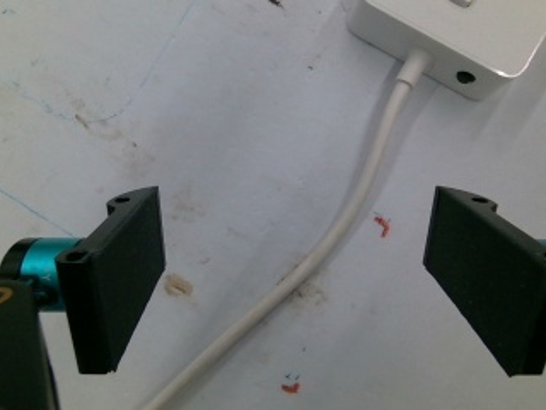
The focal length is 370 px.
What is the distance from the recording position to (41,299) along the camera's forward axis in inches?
2.94

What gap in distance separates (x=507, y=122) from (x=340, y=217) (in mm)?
103

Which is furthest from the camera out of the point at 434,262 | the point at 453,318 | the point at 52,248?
the point at 453,318

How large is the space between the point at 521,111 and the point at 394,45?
7.7 centimetres

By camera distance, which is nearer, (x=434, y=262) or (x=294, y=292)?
(x=434, y=262)

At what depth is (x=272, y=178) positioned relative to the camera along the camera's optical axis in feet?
0.655

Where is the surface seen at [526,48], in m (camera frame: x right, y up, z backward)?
(0.117, 0.072, -0.173)

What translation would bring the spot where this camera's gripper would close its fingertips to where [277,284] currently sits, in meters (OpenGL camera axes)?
(-0.004, -0.034, -0.083)

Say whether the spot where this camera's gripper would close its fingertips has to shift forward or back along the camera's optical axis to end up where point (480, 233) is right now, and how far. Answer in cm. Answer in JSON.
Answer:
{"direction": "back", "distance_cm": 2.6}

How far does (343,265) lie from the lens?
0.644ft

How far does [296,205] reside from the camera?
0.199 metres

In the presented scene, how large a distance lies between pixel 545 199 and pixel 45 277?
22.7cm

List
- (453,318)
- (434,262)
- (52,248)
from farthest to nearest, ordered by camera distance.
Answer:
(453,318)
(434,262)
(52,248)

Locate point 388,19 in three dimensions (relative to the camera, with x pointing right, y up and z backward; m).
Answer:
(0.055, 0.089, -0.178)

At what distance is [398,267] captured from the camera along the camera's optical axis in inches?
7.72

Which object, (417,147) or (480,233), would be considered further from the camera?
(417,147)

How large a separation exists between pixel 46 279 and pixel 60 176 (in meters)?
0.148

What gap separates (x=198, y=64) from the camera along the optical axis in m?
0.204

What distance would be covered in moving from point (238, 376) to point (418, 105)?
174 millimetres

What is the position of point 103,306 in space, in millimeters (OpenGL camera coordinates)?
(-33, -20, -71)

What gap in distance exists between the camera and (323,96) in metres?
0.202

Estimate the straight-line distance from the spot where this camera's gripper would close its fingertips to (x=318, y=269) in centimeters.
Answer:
8.9

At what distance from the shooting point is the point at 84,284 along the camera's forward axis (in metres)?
0.069

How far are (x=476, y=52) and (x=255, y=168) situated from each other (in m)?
0.119

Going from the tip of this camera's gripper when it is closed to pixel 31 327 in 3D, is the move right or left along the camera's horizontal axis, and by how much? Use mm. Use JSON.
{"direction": "left", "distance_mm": 45}

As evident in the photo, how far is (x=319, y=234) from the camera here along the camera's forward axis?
19.8 centimetres

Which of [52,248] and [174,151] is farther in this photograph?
[174,151]
